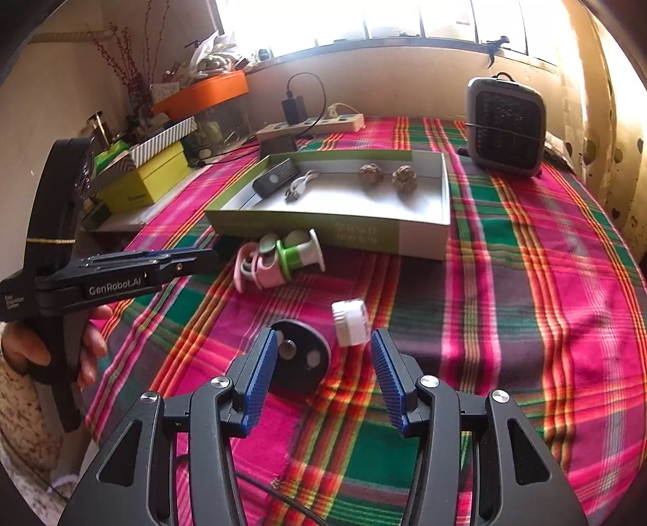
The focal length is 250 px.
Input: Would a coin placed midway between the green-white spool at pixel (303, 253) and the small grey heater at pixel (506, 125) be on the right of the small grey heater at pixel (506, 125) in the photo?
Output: No.
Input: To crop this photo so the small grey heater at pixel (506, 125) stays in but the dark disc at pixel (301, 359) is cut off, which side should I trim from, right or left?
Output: Left.
